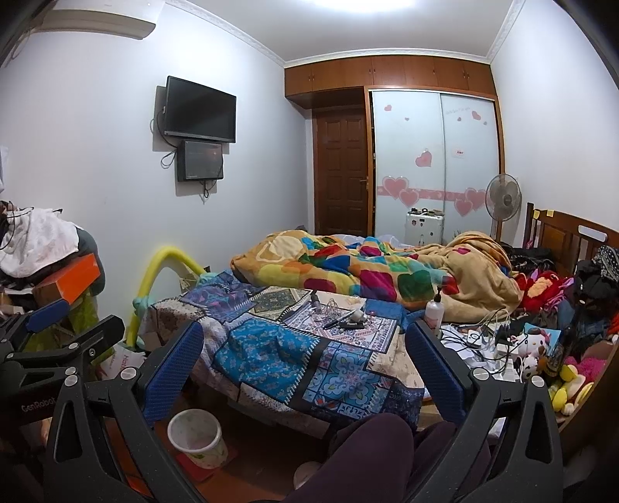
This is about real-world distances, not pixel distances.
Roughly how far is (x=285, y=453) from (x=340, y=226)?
116.81 inches

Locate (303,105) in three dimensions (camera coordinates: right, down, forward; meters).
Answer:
(0.018, -2.087, 2.846)

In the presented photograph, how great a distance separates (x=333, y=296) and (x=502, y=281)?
0.753 metres

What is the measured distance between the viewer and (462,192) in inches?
80.11

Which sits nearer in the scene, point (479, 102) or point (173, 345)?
point (173, 345)

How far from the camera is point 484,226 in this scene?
2.000 meters

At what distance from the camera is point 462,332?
702mm

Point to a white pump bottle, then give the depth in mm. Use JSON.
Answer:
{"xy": [434, 310], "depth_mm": 710}

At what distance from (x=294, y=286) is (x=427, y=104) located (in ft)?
7.827

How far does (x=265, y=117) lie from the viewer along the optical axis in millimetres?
2206

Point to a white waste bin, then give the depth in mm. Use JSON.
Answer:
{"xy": [197, 435], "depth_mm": 640}

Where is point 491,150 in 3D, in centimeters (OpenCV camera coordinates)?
(200.7, -112.1, 175.3)

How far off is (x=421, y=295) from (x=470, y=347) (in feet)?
0.916

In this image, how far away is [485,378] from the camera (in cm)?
6.4

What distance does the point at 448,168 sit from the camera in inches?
79.72

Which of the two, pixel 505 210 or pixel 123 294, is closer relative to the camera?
pixel 123 294

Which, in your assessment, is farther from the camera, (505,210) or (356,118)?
(356,118)

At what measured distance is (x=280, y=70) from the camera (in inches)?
90.21

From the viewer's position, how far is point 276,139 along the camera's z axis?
245.1 cm
